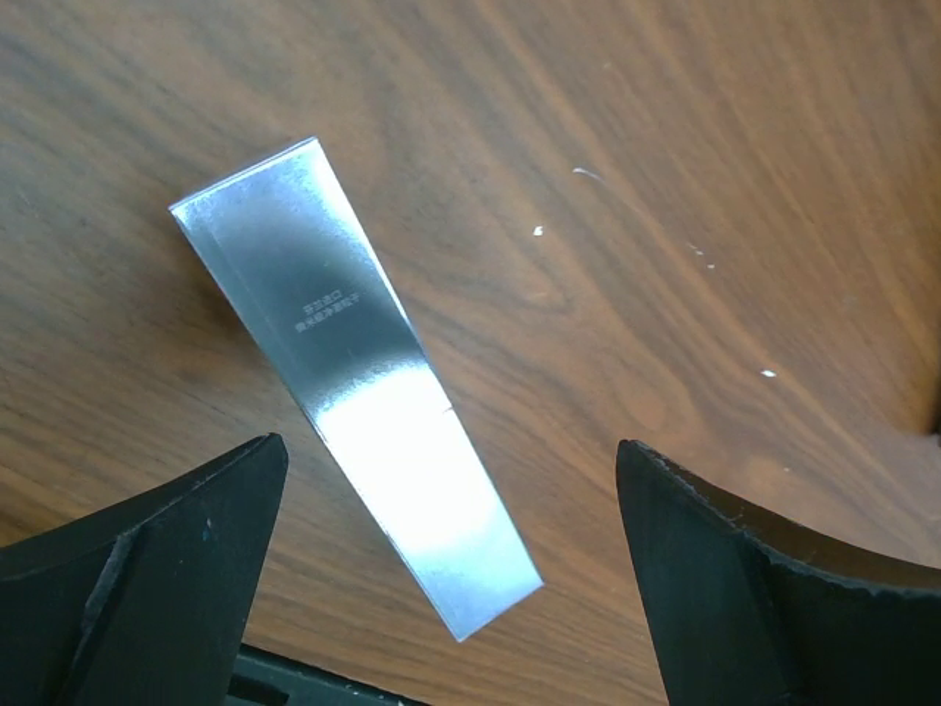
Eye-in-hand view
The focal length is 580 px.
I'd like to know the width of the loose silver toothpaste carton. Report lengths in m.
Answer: 0.036 meters.
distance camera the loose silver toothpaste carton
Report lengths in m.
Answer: 0.154 meters.
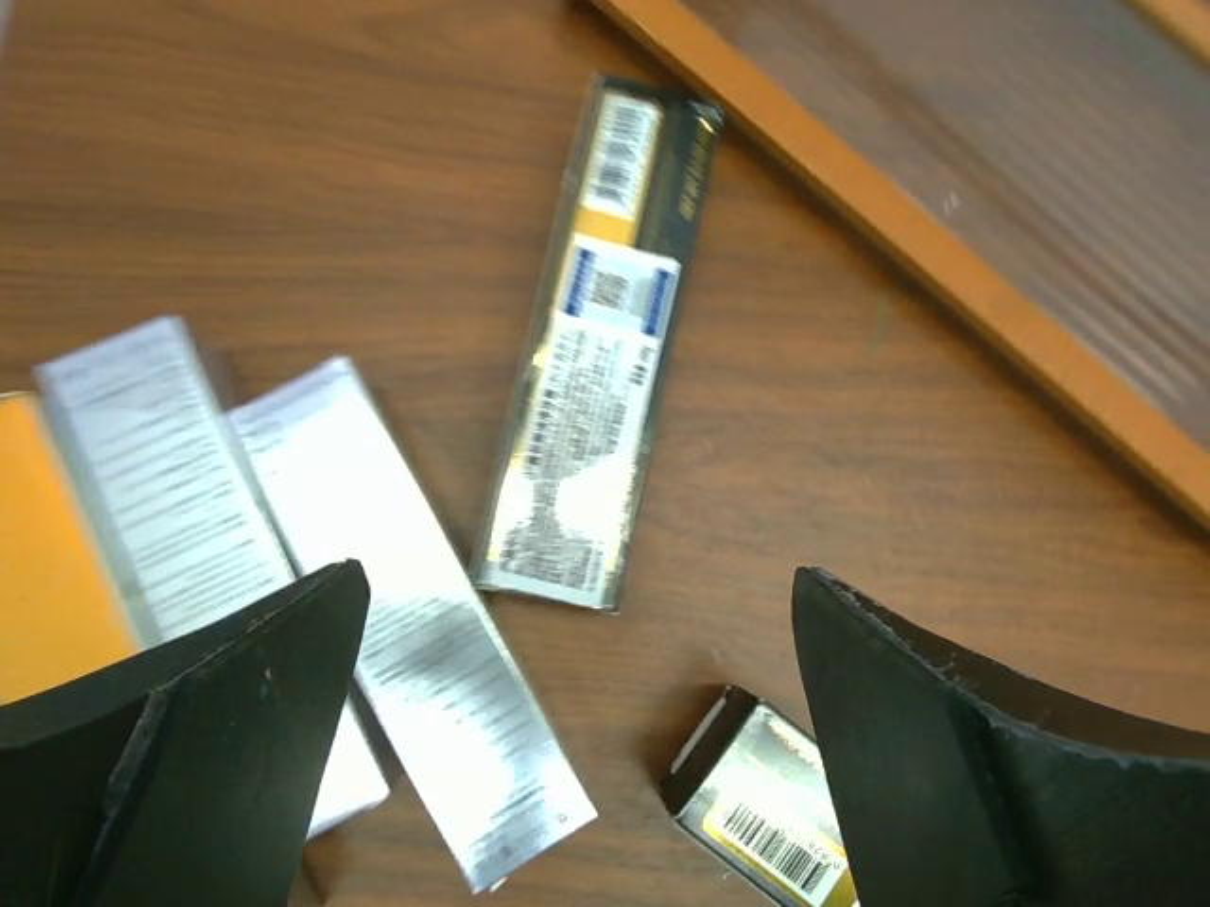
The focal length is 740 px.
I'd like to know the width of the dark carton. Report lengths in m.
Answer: 0.047 meters.
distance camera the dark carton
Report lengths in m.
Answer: 0.245 meters.
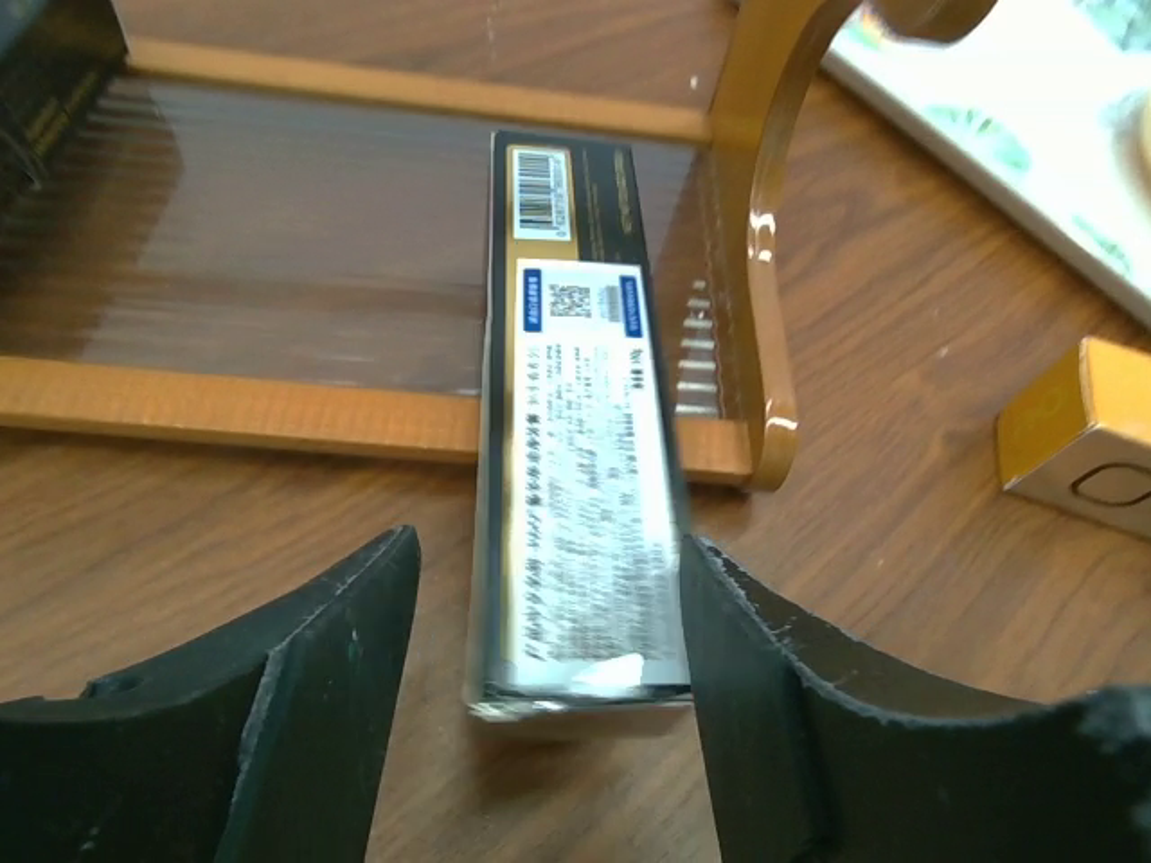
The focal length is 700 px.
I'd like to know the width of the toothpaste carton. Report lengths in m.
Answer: 0.047 meters.
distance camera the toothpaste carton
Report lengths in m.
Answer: 0.166 meters.
